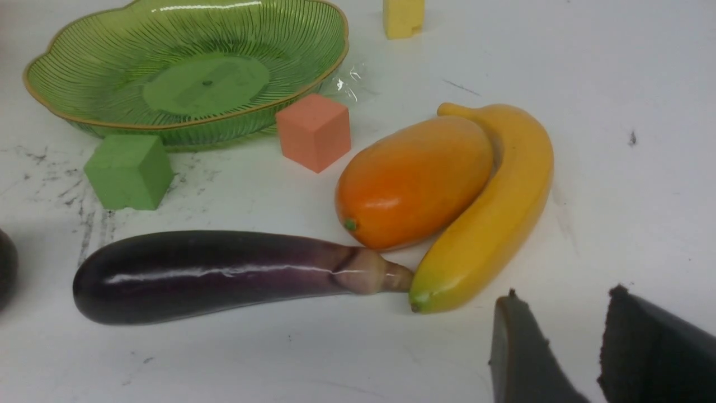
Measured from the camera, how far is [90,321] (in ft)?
0.871

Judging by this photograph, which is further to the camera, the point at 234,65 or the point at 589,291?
the point at 234,65

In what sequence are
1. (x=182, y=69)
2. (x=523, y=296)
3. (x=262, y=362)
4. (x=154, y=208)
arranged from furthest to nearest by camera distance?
(x=182, y=69) > (x=154, y=208) > (x=523, y=296) > (x=262, y=362)

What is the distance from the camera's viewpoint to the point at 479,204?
27.1 centimetres

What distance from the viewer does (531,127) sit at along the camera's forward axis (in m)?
0.324

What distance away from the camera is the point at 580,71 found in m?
0.437

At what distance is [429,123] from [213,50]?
0.262 metres

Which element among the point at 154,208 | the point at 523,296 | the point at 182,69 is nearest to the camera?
the point at 523,296

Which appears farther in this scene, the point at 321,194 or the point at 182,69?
the point at 182,69

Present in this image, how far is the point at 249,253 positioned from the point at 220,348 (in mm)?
50

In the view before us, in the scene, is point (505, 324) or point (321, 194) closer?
point (505, 324)

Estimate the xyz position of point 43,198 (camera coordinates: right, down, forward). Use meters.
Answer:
(-0.214, -0.008, 0.337)

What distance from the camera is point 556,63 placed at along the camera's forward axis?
448 millimetres

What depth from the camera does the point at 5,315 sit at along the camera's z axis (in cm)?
26.9

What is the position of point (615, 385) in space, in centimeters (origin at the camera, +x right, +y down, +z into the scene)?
(5.1, 3.6, 10.5)

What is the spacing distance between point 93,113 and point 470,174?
11.55 inches

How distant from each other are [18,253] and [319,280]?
191 mm

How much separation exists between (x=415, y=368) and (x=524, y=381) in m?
0.165

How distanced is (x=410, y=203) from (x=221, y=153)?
0.558ft

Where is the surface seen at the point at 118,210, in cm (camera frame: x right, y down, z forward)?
(-16.0, 0.0, 32.7)

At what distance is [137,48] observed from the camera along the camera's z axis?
0.462 meters

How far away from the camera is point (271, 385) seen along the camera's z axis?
0.236 metres

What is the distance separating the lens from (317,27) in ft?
1.474
